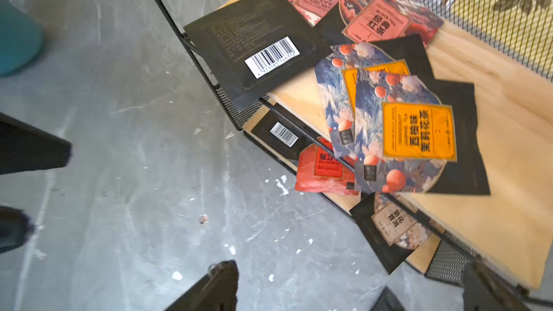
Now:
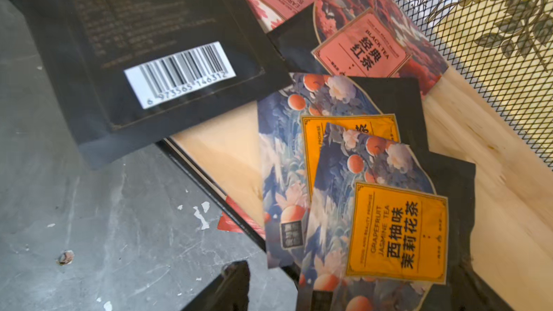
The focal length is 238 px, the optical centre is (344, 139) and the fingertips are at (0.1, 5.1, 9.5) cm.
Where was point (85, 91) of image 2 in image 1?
[229, 74]
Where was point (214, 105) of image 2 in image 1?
[291, 71]
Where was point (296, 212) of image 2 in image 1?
[347, 123]
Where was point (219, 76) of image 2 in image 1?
[291, 55]
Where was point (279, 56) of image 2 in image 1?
[322, 39]
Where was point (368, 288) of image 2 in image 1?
[400, 165]
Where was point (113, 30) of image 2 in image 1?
[235, 42]
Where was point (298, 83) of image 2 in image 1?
[337, 51]
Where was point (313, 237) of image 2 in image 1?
[359, 134]
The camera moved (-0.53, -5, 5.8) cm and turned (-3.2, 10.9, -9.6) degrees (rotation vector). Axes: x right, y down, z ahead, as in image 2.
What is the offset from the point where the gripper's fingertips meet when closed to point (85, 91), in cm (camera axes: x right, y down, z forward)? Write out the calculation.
Same point in image 1: (229, 74)
Lens distortion: small
Without the rotation = (229, 74) rotated by (3.2, -10.9, 9.6) degrees = (180, 26)
Disparity in x = 180 - 85 = 95 px
Pixels from centre = 180 - 344 = -164 px
Depth = (focal length * move right - pixels from centre * move ahead) / disparity = (238 * (-0.53) - (-164) * 5.8) / 95 = (-126.14 - (-951.2)) / 95 = 825.06 / 95 = 8.7 cm
Right of the camera: about -9.5 cm
Down from the camera: about -1.6 cm
Offset = (right, down, depth) - fingertips = (-9.5, -1.6, 8.7) - (0.1, 5.1, 9.5) = (-9.6, -6.7, -0.8) cm
If I closed now, would that point be between the fingertips? no
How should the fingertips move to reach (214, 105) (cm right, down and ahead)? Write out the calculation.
Same point in image 1: (291, 71)
Lens distortion: small, but non-square pixels can throw off triangulation
Estimated depth: about 10.1 cm
Right of the camera = (x - centre x) * depth / focal length = (214 - 344) * 10.1 / 238 = -5.5 cm
Down from the camera = (y - centre y) * depth / focal length = (105 - 139) * 10.1 / 238 = -1.4 cm
Offset = (right, down, depth) - fingertips = (-5.5, -1.4, 10.1) - (0.1, 5.1, 9.5) = (-5.6, -6.5, 0.6) cm
If I closed now, would that point be between the fingertips? no
